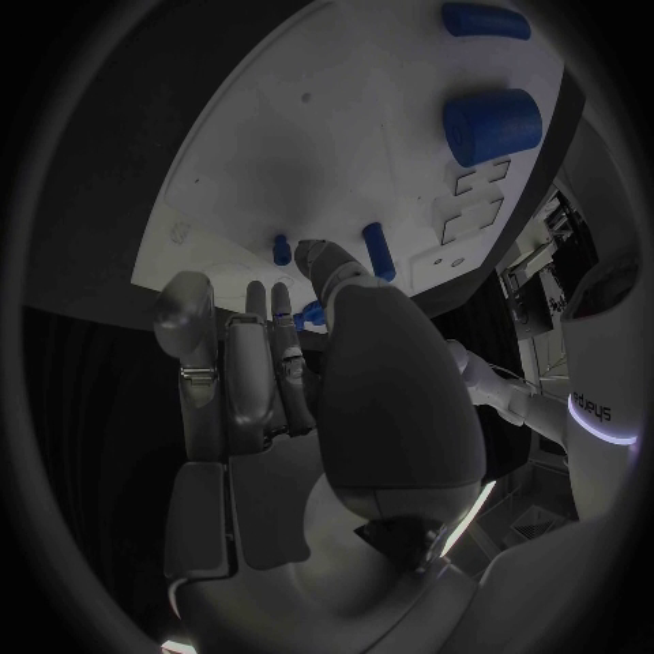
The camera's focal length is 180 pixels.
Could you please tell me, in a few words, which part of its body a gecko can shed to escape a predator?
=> Its tail.
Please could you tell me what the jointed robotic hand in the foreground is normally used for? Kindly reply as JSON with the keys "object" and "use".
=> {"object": "robotic hand", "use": "grasping and handling objects"}
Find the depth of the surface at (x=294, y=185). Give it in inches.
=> 3.5 inches
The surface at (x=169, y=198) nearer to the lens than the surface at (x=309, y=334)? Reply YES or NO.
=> YES
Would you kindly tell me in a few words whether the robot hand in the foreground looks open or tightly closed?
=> It looks open.
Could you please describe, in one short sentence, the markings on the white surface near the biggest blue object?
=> There are dark, angular outlines forming partial rectangles on the white surface.
